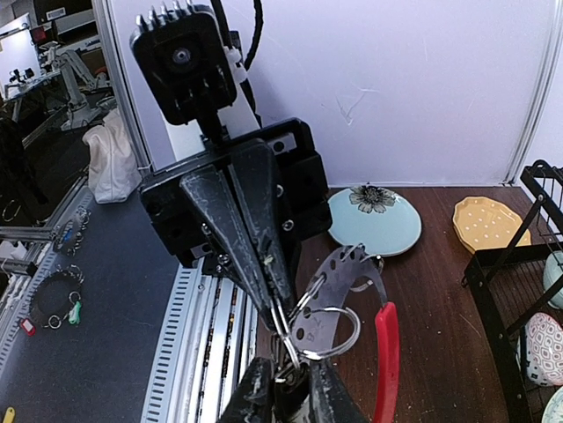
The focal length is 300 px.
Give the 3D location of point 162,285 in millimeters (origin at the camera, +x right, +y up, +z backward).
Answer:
(-220, -137, -490)

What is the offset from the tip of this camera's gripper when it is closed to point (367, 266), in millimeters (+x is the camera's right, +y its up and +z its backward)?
(37, 27, -45)

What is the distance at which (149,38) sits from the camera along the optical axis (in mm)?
91

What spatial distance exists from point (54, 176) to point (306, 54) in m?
2.818

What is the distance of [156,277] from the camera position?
0.503 meters

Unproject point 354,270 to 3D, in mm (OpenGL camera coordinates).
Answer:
(30, -27, -127)

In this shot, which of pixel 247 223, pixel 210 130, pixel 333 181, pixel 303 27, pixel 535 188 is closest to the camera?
pixel 247 223

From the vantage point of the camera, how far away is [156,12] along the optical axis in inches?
3.59

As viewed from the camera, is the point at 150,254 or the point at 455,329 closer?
the point at 455,329

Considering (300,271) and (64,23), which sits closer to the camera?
(300,271)

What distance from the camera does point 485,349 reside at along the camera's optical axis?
14.29 inches

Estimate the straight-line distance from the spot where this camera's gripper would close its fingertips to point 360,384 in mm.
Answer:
338

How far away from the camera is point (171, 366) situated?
380 millimetres

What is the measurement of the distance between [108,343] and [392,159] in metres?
0.723

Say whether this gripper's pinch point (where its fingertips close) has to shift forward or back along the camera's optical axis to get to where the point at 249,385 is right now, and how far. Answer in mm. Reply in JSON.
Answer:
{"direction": "back", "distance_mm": 20}

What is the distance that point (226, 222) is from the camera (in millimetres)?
117

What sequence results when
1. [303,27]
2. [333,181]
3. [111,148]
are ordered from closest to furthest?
[303,27] → [111,148] → [333,181]

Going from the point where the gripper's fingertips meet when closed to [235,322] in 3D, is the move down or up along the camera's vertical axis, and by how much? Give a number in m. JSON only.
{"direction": "down", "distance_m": 0.121}

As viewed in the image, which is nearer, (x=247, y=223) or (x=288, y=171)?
(x=247, y=223)

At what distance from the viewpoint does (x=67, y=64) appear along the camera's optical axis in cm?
88.7

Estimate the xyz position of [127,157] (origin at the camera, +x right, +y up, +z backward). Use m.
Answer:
(-0.381, 0.124, -0.643)

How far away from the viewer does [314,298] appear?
10.2cm

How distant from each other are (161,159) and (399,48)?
2.020 ft

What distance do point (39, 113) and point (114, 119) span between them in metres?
3.743

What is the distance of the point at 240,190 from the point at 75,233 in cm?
67.7

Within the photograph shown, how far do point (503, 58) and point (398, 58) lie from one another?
27.7 centimetres

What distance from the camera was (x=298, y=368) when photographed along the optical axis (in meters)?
0.085
